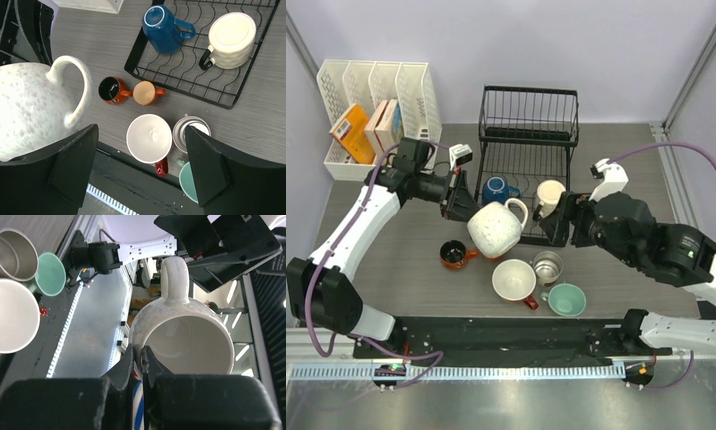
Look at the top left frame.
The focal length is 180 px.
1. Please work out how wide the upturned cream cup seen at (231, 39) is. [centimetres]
~8.9 cm
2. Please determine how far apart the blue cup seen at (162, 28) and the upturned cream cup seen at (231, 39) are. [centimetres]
~14.2 cm
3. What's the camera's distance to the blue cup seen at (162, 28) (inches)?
~14.7 in
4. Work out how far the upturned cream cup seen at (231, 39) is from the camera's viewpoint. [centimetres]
~32.7 cm
